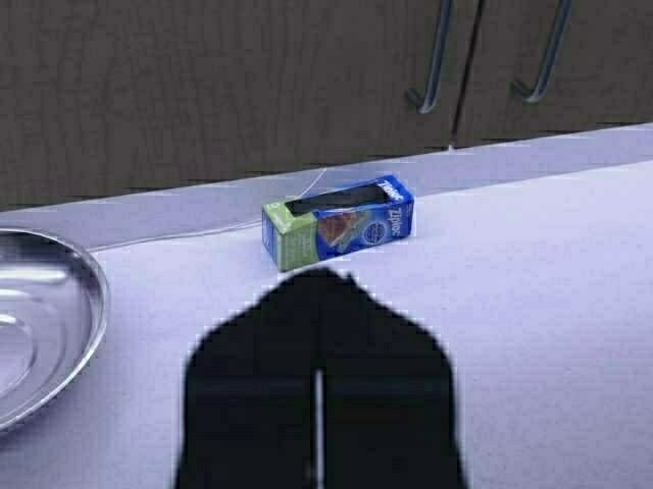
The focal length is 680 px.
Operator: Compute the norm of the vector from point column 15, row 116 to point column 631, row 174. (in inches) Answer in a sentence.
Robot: As the crow flies, point column 15, row 116 to point column 631, row 174 is 30.9 inches.
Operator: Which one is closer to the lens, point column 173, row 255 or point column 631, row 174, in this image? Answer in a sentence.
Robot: Comparing how far point column 173, row 255 and point column 631, row 174 are from the camera, the nearer is point column 173, row 255.
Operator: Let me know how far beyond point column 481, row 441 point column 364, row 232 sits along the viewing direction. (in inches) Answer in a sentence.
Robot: Taking point column 481, row 441 as the reference, point column 364, row 232 is farther away by 6.0 inches.
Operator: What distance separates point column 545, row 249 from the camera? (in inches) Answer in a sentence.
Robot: The distance between the lens and point column 545, row 249 is 33.0 inches.
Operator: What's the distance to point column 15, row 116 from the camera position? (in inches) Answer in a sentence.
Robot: The camera's distance to point column 15, row 116 comes out to 25.1 inches.
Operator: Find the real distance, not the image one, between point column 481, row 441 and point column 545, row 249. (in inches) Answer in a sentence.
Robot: The distance of point column 481, row 441 from point column 545, row 249 is about 11.9 inches.
